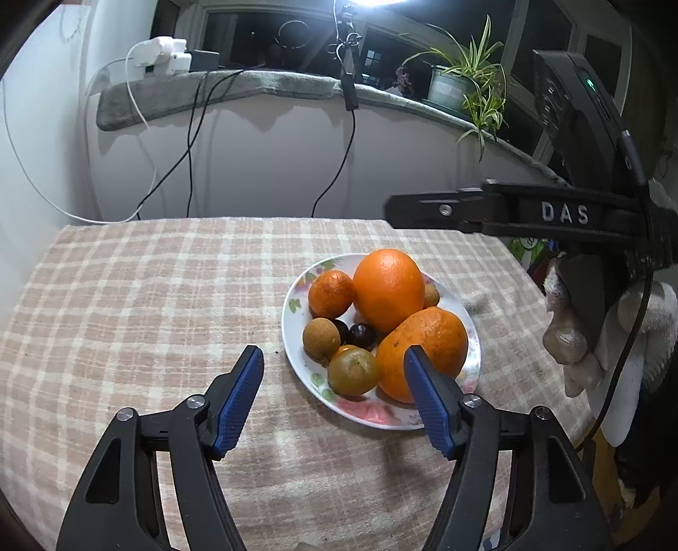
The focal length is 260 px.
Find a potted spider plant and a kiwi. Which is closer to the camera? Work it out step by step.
Potted spider plant: at (469, 84), depth ~ 38.7 cm
Kiwi: at (321, 339), depth ~ 17.2 cm
Comparison: 17.2 < 38.7
Closer: kiwi
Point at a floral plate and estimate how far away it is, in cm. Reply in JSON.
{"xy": [375, 410], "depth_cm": 15.9}
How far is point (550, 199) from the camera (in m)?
0.070
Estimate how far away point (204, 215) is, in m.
0.458
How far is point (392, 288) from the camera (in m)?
0.201
